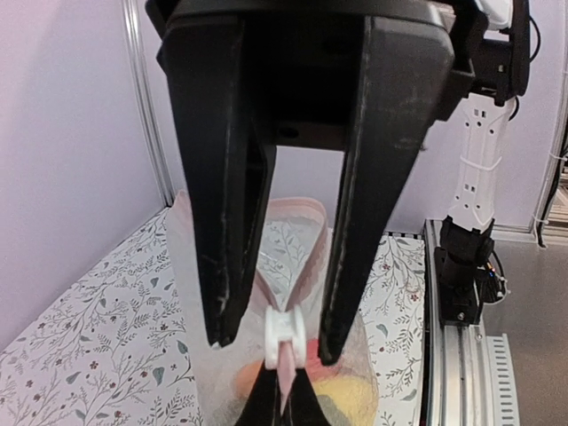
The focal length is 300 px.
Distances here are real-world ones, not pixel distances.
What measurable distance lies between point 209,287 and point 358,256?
0.109 feet

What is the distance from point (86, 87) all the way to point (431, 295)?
846 mm

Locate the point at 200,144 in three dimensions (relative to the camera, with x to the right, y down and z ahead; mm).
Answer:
(-17, -14, 61)

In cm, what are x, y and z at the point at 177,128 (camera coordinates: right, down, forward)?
(-2.2, -1.7, 6.1)

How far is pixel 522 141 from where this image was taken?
49.8 cm

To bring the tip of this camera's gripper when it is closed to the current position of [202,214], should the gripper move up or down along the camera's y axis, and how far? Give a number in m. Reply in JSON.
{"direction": "up", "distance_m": 0.051}

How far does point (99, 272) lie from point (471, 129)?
75.4cm

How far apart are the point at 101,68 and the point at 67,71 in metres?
0.105

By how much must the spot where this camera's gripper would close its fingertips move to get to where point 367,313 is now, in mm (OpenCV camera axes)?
(139, 117, 360)

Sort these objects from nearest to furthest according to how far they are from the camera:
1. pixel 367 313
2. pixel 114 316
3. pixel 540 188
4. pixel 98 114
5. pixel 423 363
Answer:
pixel 423 363 < pixel 367 313 < pixel 114 316 < pixel 540 188 < pixel 98 114

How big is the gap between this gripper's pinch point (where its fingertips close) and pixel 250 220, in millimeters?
49

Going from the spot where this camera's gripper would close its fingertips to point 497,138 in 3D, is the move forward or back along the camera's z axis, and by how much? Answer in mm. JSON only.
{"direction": "forward", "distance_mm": 199}

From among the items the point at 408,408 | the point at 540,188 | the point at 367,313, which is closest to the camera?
the point at 408,408

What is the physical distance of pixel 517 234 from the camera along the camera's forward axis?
56.3 centimetres

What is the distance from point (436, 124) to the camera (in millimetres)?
561

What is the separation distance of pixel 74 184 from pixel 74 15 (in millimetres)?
401

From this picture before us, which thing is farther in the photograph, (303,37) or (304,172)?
(304,172)

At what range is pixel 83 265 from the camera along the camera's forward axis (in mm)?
616

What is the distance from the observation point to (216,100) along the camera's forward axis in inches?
2.34

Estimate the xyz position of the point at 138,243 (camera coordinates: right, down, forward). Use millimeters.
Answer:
(-355, 87, 695)

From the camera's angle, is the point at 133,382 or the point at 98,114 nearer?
the point at 133,382

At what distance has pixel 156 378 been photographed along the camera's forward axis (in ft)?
1.223

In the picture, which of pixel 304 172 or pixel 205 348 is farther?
pixel 304 172

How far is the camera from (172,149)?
2.661ft

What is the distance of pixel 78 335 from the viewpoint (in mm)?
438

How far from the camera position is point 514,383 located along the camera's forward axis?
0.932 feet

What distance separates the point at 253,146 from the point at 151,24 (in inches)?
31.37
